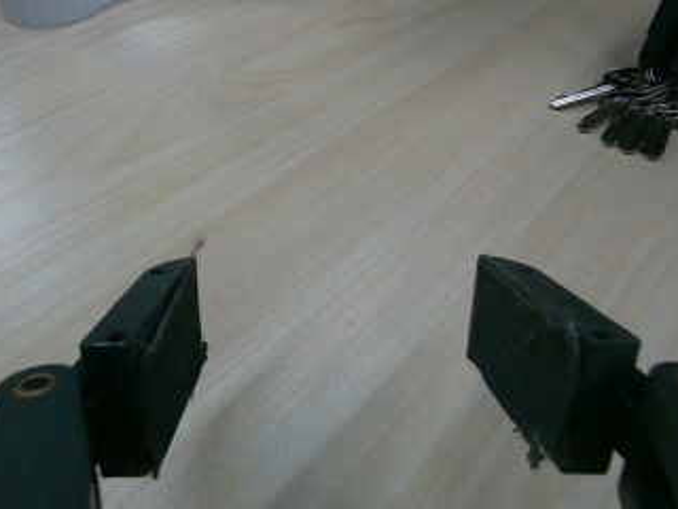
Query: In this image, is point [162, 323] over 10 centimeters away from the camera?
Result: Nope
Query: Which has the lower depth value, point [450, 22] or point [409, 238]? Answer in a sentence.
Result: Of point [450, 22] and point [409, 238], the lower depth value goes to point [409, 238].
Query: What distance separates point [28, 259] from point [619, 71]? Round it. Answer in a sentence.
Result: Measured point to point, point [28, 259] and point [619, 71] are 27 centimeters apart.
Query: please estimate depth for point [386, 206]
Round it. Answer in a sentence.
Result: From the viewpoint of this photo, point [386, 206] is 17 centimeters away.
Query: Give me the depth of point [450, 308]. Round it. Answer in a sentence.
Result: The camera is separated from point [450, 308] by 15 centimeters.
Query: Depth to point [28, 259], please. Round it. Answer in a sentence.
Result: Looking through the camera, point [28, 259] is about 14 centimeters away.
